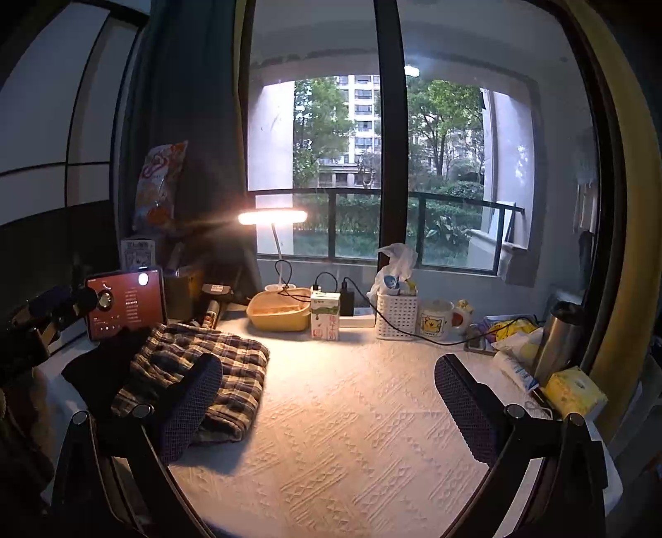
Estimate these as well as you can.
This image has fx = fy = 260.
Operator: i need the depth for the spot at pixel column 489, row 362
(in m) Format: JSON
Robot: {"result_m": 0.461}
Operator: How far is the spot at pixel column 430, row 262 from where the picture was taken? (in m) Format: JSON
Robot: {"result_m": 2.154}
Operator: Please compare the spot at pixel column 481, row 392 and the spot at pixel column 490, row 333 and say which is nearer to the camera. Format: JSON
Robot: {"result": "spot at pixel column 481, row 392"}
Operator: What's the straight distance from the spot at pixel column 481, row 392 over to the spot at pixel column 464, row 158? (in m) Format: JSON
Robot: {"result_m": 2.628}
Operator: Could you estimate how far the spot at pixel column 464, row 158 is from the camera? (in m) Format: JSON
Robot: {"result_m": 2.010}
Operator: Range to the spot at pixel column 521, row 248? (in m) Format: JSON
Robot: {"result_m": 1.718}
Operator: From this vantage point, how far off is the spot at pixel column 437, row 431? (in m) Format: JSON
Robot: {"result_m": 0.322}
Operator: Not the pixel distance, the real one: how far is the spot at pixel column 490, row 333 from the spot at pixel column 521, row 248? (in m) Format: JSON
Robot: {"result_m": 1.809}
